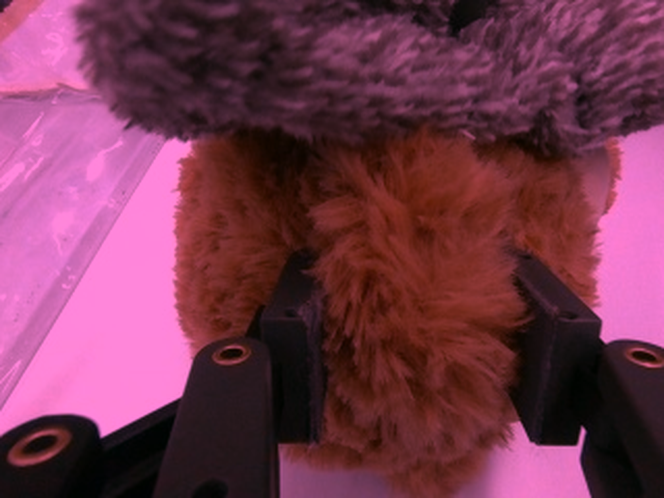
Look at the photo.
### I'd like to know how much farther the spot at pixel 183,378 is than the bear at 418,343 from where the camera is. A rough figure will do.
Approx. 13 cm.

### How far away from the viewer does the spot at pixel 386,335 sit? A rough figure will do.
Approx. 8 cm.

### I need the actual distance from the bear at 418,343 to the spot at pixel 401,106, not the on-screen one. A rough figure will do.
Approx. 4 cm.

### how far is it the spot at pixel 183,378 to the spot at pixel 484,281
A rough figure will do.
Approx. 16 cm.

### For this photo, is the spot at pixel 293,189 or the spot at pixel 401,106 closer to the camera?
The spot at pixel 401,106.

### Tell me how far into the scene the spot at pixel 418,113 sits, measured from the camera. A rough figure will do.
Approx. 7 cm.

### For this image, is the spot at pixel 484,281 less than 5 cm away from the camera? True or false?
False.

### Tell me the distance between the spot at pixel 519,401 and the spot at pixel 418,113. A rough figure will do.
Approx. 5 cm.

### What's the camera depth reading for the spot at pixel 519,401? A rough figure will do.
Approx. 8 cm.

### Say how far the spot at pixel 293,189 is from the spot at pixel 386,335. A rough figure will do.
Approx. 3 cm.

